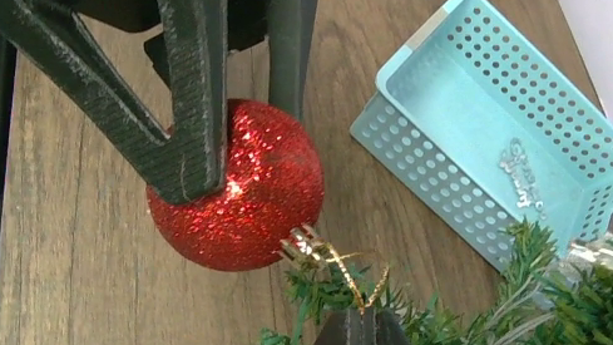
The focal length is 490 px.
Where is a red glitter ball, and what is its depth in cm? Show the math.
Position in the image: (231, 230)
Edge pixels: (184, 256), (301, 128)
Span in the image = √((301 − 184)² + (256 − 128)²) = 173 px
Physical span ≈ 4.7 cm
Distance = focal length × physical span / span in the image = 490 × 4.7 / 173 = 13.3 cm
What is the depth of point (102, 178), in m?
0.358
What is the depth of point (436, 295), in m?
0.448
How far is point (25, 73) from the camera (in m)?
0.364
